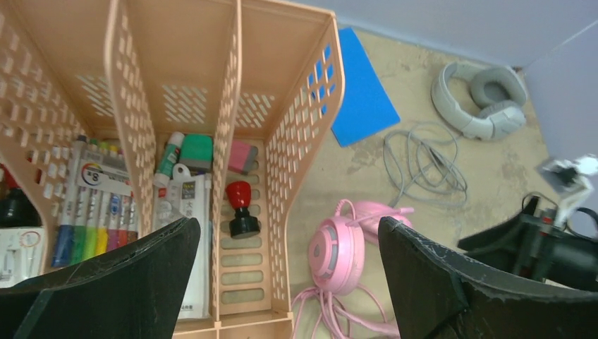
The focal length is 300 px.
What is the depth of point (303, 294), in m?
0.434
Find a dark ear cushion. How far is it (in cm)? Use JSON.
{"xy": [495, 85], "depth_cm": 66.7}
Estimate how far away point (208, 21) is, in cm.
25.0
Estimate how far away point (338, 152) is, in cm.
54.1
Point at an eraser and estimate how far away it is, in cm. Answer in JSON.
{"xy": [243, 152], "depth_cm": 45.2}
